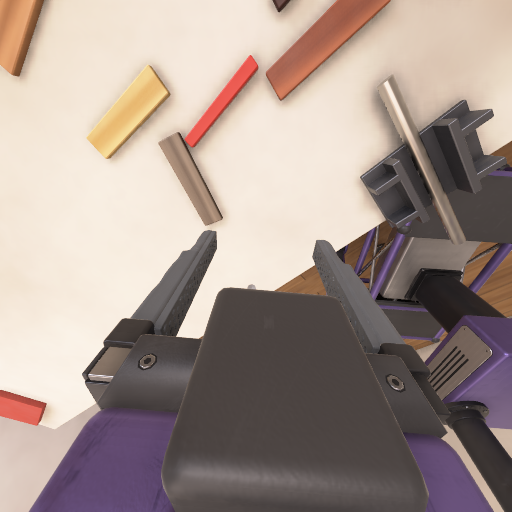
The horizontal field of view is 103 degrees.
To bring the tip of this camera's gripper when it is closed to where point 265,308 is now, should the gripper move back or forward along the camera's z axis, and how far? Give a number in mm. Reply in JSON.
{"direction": "back", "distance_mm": 123}

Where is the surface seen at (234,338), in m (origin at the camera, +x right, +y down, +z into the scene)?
(-0.004, 0.015, 0.037)

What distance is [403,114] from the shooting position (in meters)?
0.247

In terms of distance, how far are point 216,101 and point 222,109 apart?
11 millimetres

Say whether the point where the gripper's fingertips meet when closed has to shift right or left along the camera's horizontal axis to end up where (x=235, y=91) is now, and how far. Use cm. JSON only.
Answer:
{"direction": "left", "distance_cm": 3.4}

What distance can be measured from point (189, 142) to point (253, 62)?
124 mm

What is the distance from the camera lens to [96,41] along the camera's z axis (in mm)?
246

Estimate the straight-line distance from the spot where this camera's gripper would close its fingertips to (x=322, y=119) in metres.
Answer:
0.223

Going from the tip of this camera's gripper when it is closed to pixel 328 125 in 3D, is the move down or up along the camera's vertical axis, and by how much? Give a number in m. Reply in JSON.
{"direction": "up", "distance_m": 0.171}

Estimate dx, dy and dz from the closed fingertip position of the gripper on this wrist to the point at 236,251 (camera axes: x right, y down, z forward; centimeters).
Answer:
(-4.6, 0.1, 22.3)

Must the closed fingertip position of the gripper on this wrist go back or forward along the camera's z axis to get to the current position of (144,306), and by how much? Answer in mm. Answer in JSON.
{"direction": "back", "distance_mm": 83}

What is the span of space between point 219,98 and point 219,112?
0.048 ft

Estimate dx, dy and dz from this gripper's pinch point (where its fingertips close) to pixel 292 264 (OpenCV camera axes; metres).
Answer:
(0.065, 0.027, 0.232)

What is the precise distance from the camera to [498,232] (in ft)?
1.758

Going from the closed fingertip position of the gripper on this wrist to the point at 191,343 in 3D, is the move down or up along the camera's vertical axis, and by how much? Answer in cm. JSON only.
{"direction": "down", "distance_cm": 3.6}

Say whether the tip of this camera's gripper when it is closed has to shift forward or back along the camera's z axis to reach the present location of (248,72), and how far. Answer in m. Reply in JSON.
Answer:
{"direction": "forward", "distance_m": 0.076}

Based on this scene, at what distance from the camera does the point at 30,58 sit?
25.7 cm

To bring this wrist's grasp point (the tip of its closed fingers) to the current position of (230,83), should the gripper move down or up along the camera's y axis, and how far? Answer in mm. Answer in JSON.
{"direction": "up", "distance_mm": 205}

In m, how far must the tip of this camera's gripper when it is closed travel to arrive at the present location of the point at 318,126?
0.218

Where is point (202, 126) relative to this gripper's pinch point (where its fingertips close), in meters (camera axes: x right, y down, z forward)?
(-0.081, -0.168, 0.108)
